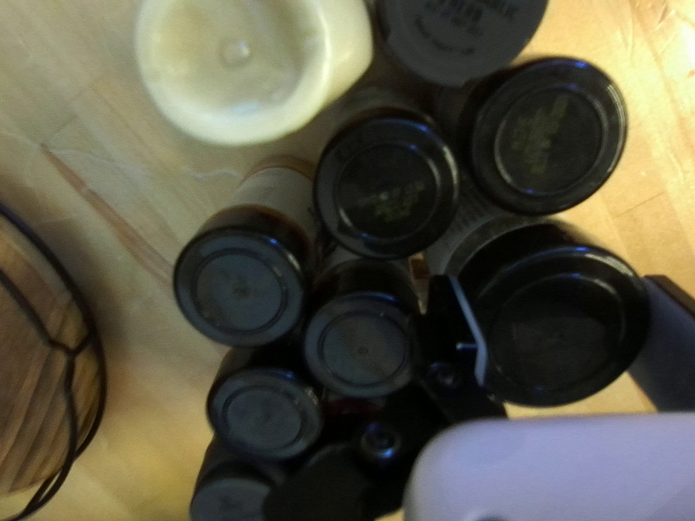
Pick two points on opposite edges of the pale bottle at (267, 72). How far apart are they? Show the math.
Actual span ~ 5.0 cm
Opposite edges: (140, 72), (363, 72)
Span in pixels = 363 - 140 = 223 px
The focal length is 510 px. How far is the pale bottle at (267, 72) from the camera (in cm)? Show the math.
Distance = focal length * actual span / span in pixels = 510 * 5.0 / 223 = 11.4 cm
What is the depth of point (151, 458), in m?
0.34
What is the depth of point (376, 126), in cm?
14.2
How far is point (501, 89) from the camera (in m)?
0.14
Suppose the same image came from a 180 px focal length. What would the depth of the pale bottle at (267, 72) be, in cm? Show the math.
Distance = focal length * actual span / span in pixels = 180 * 5.0 / 223 = 4.0 cm
